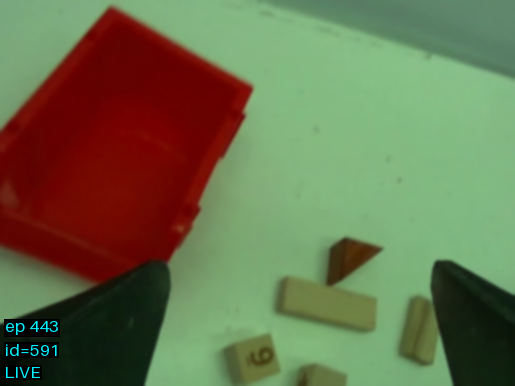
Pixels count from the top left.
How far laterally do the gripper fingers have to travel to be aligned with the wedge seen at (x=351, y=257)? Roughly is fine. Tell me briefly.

It comes to 0.04 meters right.

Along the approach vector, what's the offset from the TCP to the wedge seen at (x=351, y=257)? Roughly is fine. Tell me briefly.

Close to 0.15 meters.

